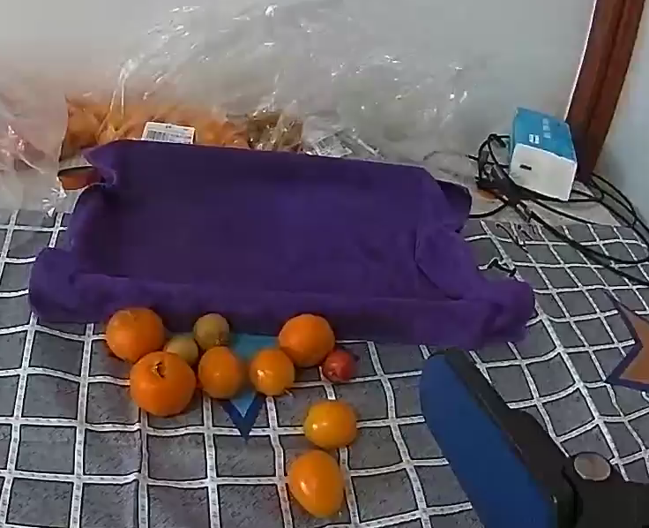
Query: Depth to the spot at pixel <340, 275>, please.
Result: around 46.6 cm
Query: The spot at pixel <29, 72> is how far from the camera?
Result: around 55.6 cm
Query: Depth reading at the spot at pixel <555, 364>?
Result: around 43.0 cm
Query: What is the depth value of the spot at pixel <142, 30>?
Result: around 54.0 cm
